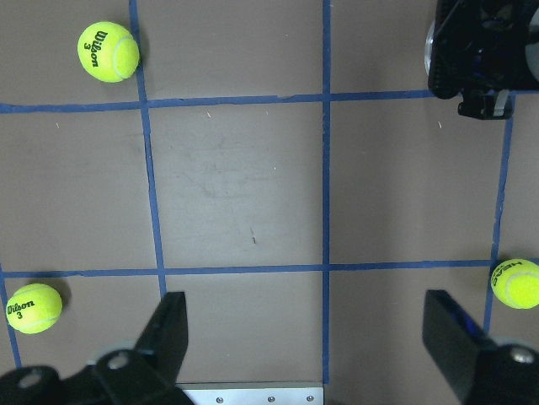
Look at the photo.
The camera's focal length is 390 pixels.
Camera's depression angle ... 76°
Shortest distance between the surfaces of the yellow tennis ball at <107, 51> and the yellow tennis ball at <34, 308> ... 29.8 centimetres
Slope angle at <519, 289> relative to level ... 21°
